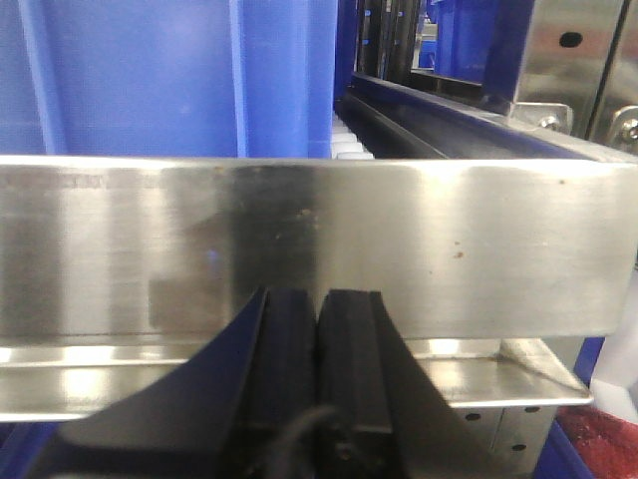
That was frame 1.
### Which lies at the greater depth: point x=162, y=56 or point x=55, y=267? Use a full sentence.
In this photo, of point x=162, y=56 and point x=55, y=267, the more distant one is point x=162, y=56.

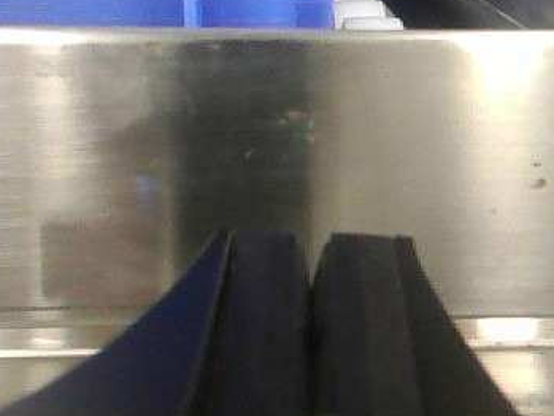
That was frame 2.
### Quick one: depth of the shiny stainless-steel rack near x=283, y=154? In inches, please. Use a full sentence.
The shiny stainless-steel rack near x=283, y=154 appears at a camera distance of 6.9 inches.

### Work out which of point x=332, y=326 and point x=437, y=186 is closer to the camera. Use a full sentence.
Looking at point x=332, y=326 and point x=437, y=186, the camera sits closer to point x=332, y=326.

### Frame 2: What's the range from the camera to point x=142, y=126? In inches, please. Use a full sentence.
Relative to the camera, point x=142, y=126 sits at a depth of 6.6 inches.

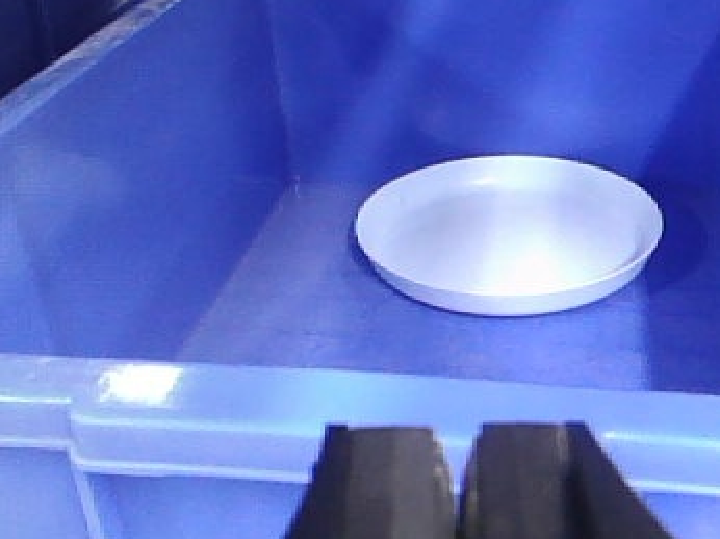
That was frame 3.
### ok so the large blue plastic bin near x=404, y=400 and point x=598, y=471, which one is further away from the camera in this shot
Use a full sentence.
In this photo, of the large blue plastic bin near x=404, y=400 and point x=598, y=471, the more distant one is the large blue plastic bin near x=404, y=400.

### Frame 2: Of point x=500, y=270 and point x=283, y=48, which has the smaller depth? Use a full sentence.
Checking point x=500, y=270 against point x=283, y=48, the one with less depth is point x=283, y=48.

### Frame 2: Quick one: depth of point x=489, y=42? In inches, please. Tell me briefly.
In camera coordinates, point x=489, y=42 has a depth of 7.0 inches.

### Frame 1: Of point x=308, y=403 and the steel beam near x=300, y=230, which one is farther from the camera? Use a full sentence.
As for the steel beam near x=300, y=230 and point x=308, y=403, the farther away is the steel beam near x=300, y=230.

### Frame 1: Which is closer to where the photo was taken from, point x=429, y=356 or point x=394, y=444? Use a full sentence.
Of point x=429, y=356 and point x=394, y=444, nearest the camera position is point x=394, y=444.

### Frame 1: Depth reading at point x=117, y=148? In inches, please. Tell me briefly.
The picture puts point x=117, y=148 at a depth of 7.6 inches.

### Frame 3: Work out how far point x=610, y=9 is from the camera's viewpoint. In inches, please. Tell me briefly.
From the lens, point x=610, y=9 is about 24.8 inches away.

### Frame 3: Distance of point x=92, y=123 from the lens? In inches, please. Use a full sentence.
Seen from the camera, point x=92, y=123 lies at a depth of 17.9 inches.

